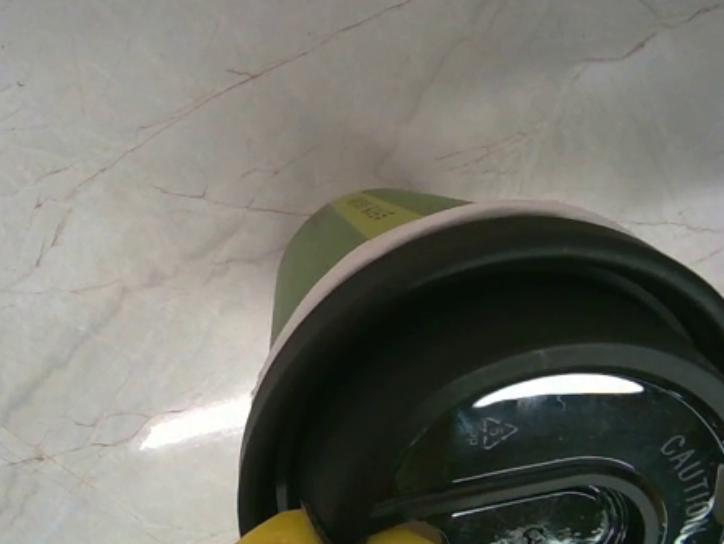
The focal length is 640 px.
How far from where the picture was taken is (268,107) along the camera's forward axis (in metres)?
0.199

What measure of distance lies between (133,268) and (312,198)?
62 millimetres

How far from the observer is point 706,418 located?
0.088 m

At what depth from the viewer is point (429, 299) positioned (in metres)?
0.088

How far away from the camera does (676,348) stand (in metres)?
0.083

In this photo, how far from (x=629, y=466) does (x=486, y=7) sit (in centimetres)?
15.8

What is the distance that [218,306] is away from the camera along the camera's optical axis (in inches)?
8.37

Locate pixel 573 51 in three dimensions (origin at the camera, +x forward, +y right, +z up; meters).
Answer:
(0.213, 0.068, 0.071)

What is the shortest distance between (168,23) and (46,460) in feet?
0.495

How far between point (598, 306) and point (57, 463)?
200 millimetres

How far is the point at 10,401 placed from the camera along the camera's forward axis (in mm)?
207

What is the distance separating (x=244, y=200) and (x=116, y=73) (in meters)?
0.052

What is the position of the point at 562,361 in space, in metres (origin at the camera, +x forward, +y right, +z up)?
(0.079, 0.025, -0.011)

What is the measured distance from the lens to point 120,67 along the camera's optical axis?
188 mm

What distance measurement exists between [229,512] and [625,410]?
18.6cm

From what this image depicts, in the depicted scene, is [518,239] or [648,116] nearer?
[518,239]

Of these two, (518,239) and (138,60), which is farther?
(138,60)

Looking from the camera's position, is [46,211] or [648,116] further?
[648,116]

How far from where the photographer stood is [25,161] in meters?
0.190

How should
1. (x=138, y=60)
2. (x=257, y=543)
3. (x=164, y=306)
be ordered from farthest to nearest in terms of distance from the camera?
(x=164, y=306)
(x=138, y=60)
(x=257, y=543)

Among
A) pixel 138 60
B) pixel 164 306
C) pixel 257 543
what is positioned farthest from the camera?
pixel 164 306

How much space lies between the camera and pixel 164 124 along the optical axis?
0.195m

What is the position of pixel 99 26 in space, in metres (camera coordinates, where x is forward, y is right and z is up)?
(0.184, -0.075, 0.070)
